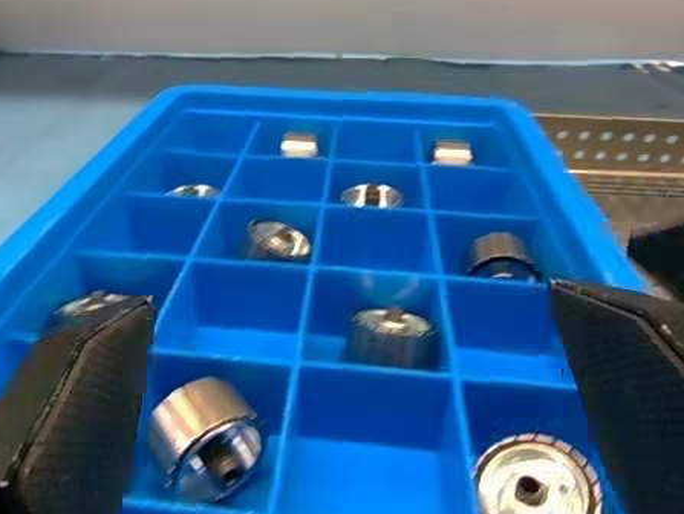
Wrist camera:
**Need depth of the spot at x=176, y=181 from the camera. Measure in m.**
0.350

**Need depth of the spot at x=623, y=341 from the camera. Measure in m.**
0.086

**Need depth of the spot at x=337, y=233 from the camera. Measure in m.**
0.298

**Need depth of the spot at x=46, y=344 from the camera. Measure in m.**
0.078

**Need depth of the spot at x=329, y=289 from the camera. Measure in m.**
0.254

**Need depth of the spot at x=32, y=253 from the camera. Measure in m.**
0.217

